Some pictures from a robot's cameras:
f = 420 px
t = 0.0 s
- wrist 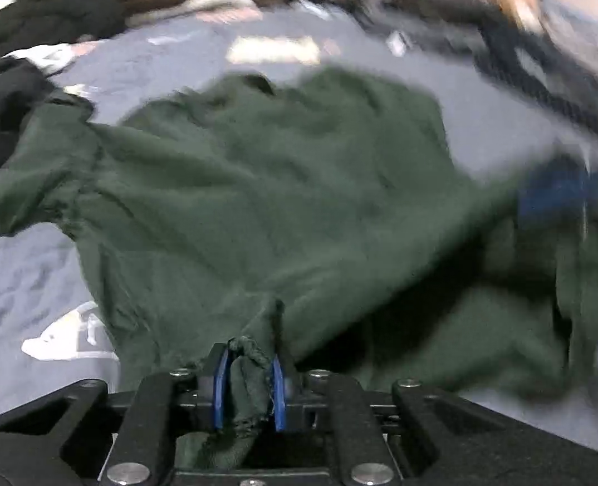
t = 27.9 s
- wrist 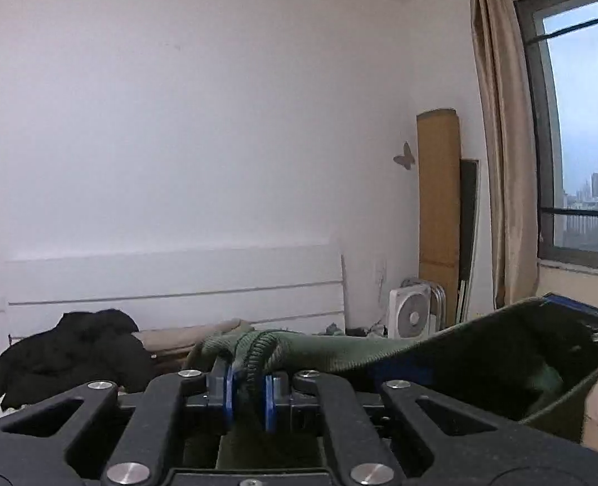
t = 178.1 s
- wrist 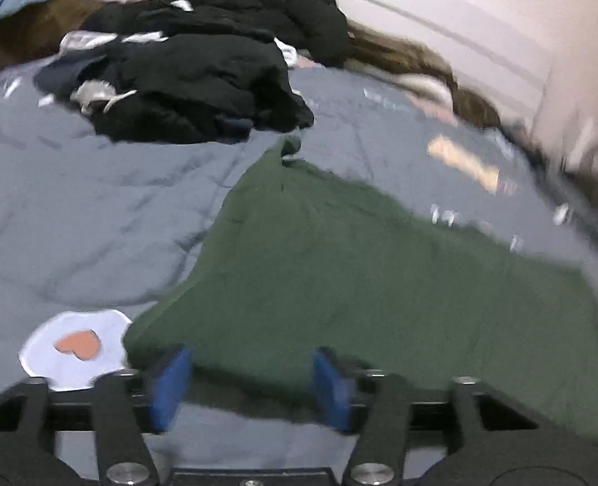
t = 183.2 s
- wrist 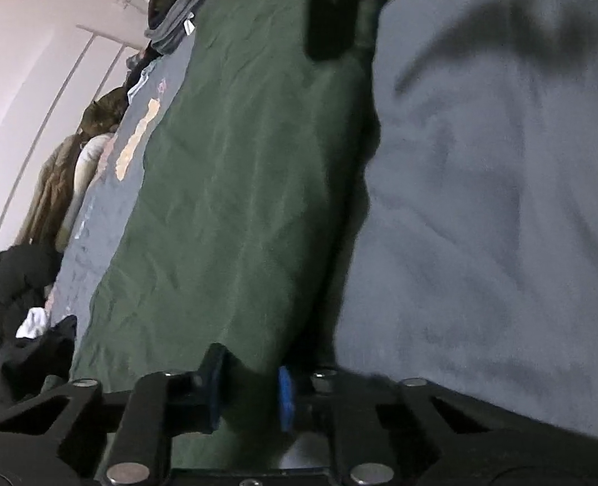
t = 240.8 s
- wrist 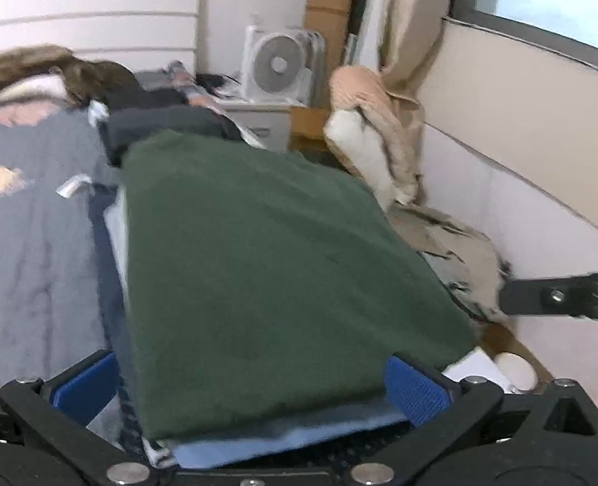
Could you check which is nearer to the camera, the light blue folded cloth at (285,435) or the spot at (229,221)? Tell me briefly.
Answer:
The light blue folded cloth at (285,435), by the look of it.
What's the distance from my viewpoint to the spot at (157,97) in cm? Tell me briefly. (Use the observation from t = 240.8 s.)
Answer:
The camera is 124 cm from the spot at (157,97).
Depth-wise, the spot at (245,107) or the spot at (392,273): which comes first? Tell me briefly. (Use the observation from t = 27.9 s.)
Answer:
The spot at (245,107) is closer to the camera.
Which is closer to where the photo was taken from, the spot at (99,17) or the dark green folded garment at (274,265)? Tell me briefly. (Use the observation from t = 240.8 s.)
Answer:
That's the dark green folded garment at (274,265).
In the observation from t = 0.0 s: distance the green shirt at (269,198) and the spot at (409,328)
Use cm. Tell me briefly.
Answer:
Roughly 15 cm in a straight line.
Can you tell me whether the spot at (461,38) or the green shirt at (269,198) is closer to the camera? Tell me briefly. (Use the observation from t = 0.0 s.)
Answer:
The green shirt at (269,198) is in front.
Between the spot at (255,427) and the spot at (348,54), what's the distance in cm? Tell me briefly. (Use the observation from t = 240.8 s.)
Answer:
It comes to 172 cm.
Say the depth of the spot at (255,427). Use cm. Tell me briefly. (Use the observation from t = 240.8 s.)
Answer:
Close to 26 cm.
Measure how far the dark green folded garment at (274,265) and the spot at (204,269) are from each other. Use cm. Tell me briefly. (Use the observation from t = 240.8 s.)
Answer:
That's roughly 5 cm.
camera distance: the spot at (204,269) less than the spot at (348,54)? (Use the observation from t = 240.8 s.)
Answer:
yes
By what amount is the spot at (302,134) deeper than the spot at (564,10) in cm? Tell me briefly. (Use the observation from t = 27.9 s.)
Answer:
Approximately 73 cm.
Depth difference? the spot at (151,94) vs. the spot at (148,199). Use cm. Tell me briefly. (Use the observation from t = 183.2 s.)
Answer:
Depth difference is 62 cm.
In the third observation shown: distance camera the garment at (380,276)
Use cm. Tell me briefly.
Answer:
Roughly 37 cm.
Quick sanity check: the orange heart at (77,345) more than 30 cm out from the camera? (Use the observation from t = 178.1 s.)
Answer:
no
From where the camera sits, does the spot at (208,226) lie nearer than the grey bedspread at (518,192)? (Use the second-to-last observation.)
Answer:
no
